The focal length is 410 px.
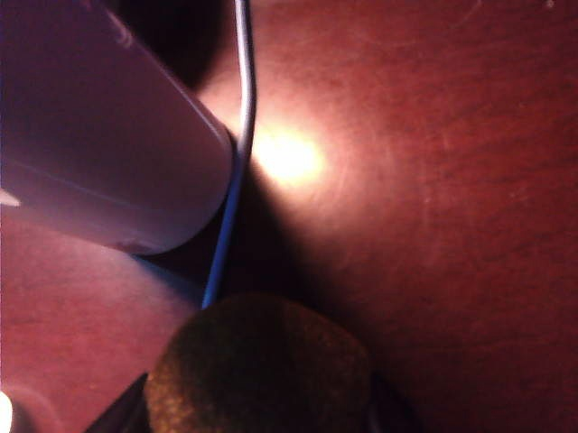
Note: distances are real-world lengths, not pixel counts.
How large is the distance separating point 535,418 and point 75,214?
0.130m

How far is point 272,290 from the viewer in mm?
135

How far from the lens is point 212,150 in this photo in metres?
0.139

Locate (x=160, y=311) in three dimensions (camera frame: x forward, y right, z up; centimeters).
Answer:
(14.5, -4.8, -3.3)

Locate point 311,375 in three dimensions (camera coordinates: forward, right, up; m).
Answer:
(0.080, 0.003, -0.031)

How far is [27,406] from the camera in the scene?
15.1cm

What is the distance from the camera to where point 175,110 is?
11.9cm

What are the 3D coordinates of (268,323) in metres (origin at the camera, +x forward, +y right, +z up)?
(0.086, -0.006, -0.022)

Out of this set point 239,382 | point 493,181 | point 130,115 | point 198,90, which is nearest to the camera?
point 239,382

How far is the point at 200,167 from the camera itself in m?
0.135

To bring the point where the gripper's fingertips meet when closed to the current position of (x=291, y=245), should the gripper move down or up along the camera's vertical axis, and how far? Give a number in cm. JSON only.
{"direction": "up", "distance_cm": 2.8}

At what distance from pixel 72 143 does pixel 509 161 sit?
11.9 centimetres

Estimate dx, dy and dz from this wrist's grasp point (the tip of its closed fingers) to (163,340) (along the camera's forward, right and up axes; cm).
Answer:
(4.7, -3.7, -0.4)

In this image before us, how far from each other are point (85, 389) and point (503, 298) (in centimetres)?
14.1

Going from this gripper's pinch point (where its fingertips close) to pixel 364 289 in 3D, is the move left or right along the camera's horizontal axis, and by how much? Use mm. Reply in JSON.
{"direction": "right", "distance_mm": 30}

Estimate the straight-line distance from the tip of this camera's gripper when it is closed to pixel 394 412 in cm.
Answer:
3.1

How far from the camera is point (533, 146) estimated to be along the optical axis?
12.3 centimetres

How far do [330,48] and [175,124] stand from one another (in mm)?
71

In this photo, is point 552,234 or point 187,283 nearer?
point 552,234

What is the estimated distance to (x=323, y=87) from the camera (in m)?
0.152

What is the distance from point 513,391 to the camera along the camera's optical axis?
106 mm

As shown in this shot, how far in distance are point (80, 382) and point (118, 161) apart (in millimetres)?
90

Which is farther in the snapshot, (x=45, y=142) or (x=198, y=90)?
(x=198, y=90)

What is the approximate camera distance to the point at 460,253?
0.120m

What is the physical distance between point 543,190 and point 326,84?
0.263 feet

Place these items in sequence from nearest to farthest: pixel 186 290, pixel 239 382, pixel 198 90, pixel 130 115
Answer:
pixel 239 382
pixel 130 115
pixel 186 290
pixel 198 90

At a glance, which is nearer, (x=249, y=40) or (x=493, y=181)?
(x=493, y=181)
